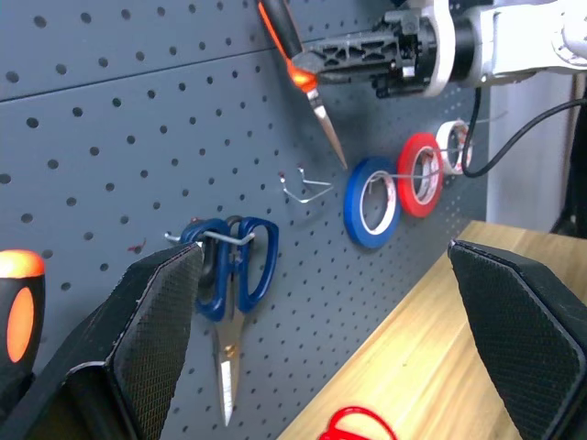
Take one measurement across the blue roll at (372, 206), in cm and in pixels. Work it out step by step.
True size ≈ 10.8 cm
Endpoints: (372, 158), (372, 247)
Size in pixels = 247 - 158 = 89 px
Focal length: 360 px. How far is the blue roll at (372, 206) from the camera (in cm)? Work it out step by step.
Depth = focal length × true size / size in pixels = 360 × 10.8 / 89 = 43.7 cm
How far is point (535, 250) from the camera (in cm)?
58.9
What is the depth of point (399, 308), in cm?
52.2
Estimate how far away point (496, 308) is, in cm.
8.3
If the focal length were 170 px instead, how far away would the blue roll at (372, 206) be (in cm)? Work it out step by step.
Depth = focal length × true size / size in pixels = 170 × 10.8 / 89 = 20.6 cm
